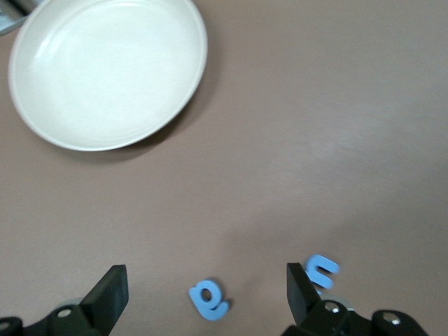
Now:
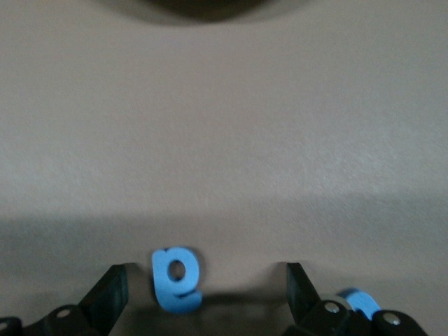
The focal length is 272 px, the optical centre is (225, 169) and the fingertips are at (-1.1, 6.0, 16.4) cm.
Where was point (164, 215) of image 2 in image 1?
[185, 266]
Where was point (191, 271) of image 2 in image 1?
[215, 292]
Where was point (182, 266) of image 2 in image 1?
[208, 291]
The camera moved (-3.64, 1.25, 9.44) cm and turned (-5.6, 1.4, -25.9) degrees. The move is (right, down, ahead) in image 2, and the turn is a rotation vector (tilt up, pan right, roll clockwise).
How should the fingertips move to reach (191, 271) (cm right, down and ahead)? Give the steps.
Same point in image 1: (215, 292)
Lens distortion: small
Without the rotation = (215, 292) rotated by (5.6, -1.4, 25.9) degrees = (164, 245)
Parallax in x = 164 - 191 = -27 px
Pixels from centre = 164 - 225 = -61 px
Depth = (focal length × move right - pixels from centre × move ahead) / parallax = (272 × (-3.64) - (-61) × 9.44) / (-27) = (-990.08 - (-575.84)) / (-27) = -414.24 / (-27) = 15.3 cm
Right of the camera = (x - centre x) × depth / focal length = (191 - 225) × 15.3 / 272 = -1.9 cm
Down from the camera = (y - centre y) × depth / focal length = (271 - 169) × 15.3 / 272 = 5.7 cm
Offset = (right, down, depth) - fingertips = (-1.9, 5.7, 15.3) - (-1.1, 6.0, 16.4) = (-0.8, -0.3, -1.1) cm
Between the fingers? yes
